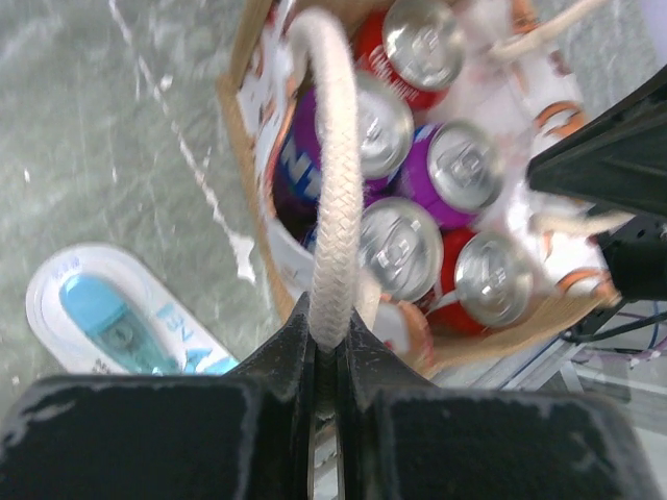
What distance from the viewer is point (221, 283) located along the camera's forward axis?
0.284 metres

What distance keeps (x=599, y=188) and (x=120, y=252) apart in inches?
11.05

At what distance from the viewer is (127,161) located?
26.5 cm

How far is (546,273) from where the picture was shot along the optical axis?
0.236m

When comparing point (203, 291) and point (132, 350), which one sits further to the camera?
point (203, 291)

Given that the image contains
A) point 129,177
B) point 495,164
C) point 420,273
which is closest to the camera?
point 420,273

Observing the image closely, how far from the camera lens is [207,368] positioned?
0.275 meters

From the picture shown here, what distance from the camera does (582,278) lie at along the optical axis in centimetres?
22.2

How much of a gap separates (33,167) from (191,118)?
0.329 feet

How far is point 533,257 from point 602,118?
0.269 feet

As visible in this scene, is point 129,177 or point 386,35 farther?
point 129,177

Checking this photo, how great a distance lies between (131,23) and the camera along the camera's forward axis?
0.273 metres

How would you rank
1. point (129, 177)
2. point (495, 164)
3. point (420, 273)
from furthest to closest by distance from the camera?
point (129, 177), point (495, 164), point (420, 273)

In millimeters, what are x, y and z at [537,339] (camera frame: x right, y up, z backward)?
(103, -43, -204)

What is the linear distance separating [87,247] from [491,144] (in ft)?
0.831

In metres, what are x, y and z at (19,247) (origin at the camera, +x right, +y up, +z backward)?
(-0.185, 0.003, -0.238)

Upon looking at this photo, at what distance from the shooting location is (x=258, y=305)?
11.53 inches

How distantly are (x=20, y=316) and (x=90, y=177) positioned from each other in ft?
0.301

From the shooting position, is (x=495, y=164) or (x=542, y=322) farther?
(x=495, y=164)

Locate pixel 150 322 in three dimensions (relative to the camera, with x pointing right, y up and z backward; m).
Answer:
(-0.117, -0.045, -0.262)

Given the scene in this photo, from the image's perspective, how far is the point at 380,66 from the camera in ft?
0.714

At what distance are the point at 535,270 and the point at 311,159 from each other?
5.75 inches

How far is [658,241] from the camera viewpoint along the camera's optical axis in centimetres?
39.7
